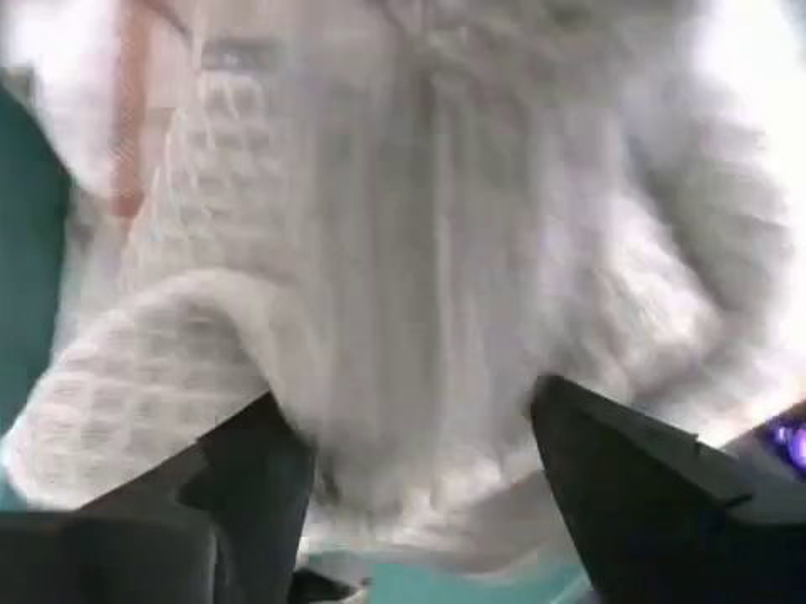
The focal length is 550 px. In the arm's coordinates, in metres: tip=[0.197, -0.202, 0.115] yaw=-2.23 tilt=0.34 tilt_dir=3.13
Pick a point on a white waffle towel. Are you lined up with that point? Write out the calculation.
White waffle towel: at (410, 252)
Where the gripper would land: (439, 395)
Offset right in the image ≈ -0.003 m
Offset up in the image ≈ 0.025 m
Image right, in the arm's axes = (cos(yaw), sin(yaw)) = (cos(-2.23), sin(-2.23)) = (-0.612, -0.790)
Image up, in the arm's axes = (-sin(yaw), cos(yaw)) = (0.790, -0.612)
Move = offset right × image right + offset up × image up = -0.003 × (-0.612, -0.790) + 0.025 × (0.790, -0.612) = (0.022, -0.013) m
Goal = tip + move = (0.197, -0.202) + (0.022, -0.013) = (0.219, -0.215) m
Distance to move = √(0.022² + (-0.013)²) = 0.026 m
Lined up (within 0.02 m)? 0.026 ≥ 0.02, so no
